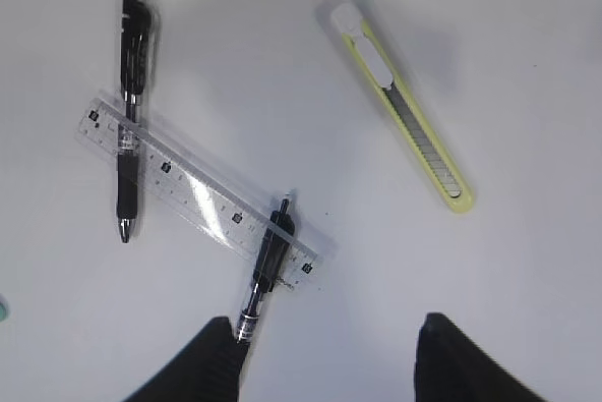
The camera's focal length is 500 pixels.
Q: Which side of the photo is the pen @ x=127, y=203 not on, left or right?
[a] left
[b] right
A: [b] right
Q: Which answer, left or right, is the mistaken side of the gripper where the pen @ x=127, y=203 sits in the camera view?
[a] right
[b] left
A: [a] right
